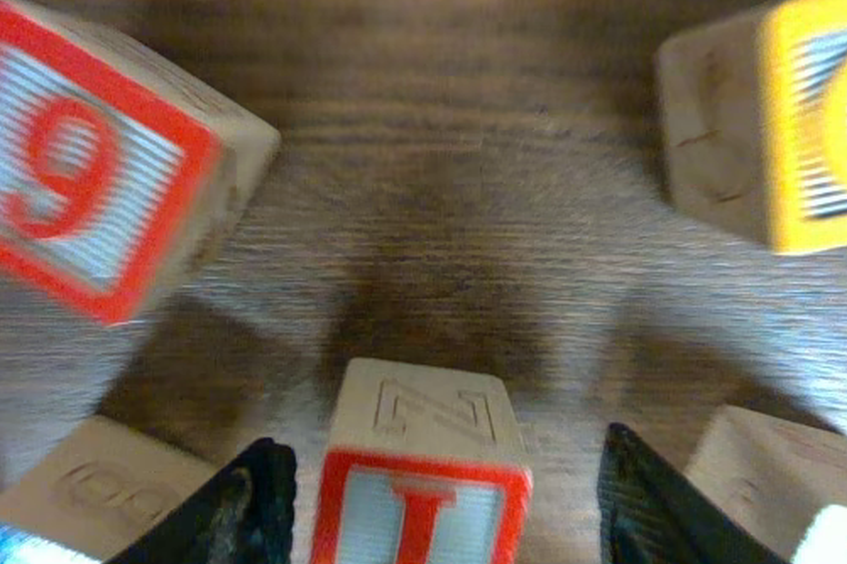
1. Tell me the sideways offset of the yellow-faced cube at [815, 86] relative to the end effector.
0.047 meters right
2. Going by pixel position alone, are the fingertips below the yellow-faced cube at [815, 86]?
yes
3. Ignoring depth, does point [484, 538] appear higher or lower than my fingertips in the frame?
lower
